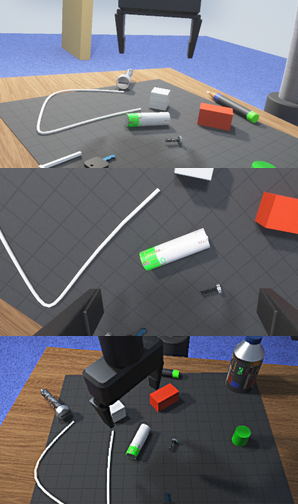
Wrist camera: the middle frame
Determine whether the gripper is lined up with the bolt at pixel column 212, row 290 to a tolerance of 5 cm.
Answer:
no
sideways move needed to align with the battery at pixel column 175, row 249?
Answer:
left: 0.5 cm
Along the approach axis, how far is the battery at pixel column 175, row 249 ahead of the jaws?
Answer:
9.5 cm
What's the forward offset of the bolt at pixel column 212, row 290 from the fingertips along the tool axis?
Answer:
10.9 cm
